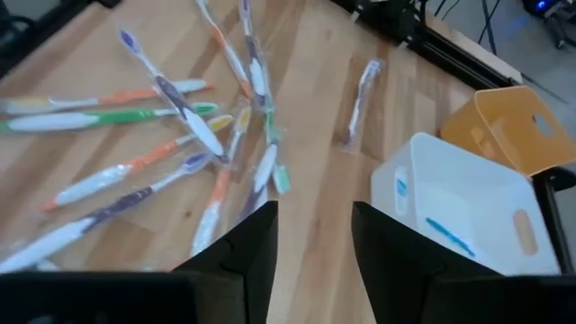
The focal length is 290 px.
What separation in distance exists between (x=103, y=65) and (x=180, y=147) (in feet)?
0.39

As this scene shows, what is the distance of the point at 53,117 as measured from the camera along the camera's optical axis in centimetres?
25.3

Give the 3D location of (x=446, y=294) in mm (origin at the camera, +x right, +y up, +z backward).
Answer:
(29, -24, -53)

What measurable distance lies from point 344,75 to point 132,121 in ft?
1.00

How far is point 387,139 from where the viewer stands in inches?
16.73

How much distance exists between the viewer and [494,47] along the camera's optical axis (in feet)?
10.16

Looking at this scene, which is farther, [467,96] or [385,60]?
[467,96]

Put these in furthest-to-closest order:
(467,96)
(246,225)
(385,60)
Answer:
1. (467,96)
2. (385,60)
3. (246,225)

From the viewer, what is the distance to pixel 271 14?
0.44m

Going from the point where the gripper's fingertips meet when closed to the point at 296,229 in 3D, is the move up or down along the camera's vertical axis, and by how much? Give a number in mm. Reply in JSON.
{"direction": "down", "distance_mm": 50}

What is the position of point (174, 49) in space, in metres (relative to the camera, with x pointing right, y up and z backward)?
(-0.135, 0.135, -0.344)

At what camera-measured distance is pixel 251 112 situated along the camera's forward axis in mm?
338

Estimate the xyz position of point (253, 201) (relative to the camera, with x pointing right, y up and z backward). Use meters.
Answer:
(-0.034, -0.037, -0.292)

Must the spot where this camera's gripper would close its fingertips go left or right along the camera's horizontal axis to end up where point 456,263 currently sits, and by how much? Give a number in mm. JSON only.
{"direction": "right", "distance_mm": 26}

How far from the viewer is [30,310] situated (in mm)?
37

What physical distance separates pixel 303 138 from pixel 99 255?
0.24m

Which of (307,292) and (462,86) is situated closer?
(307,292)

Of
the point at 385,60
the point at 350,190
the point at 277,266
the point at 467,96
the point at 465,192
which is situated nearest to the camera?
the point at 277,266

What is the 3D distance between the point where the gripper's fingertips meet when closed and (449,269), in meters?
0.06

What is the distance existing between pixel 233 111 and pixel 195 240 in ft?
0.49

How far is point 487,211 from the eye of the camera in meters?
0.40

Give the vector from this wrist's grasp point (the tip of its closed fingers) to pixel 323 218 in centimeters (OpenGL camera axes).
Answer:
(2.9, -4.2, -21.9)

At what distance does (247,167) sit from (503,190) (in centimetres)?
34.2

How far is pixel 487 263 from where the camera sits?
38.0 centimetres

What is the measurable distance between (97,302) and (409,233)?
7.0 centimetres

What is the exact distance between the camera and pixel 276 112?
0.36 metres

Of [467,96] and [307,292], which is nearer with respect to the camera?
[307,292]
